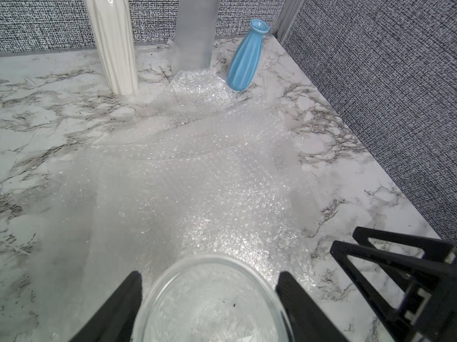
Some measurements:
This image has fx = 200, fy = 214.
Guess how far the cream ribbed vase at (106, 4) is from the lens. Answer in millimeters.
265 mm

Quick check: width of the little blue vase at (242, 68) (millimeters)?
50 mm

what depth is the little blue vase at (242, 68) at
Answer in millimeters.
412 mm

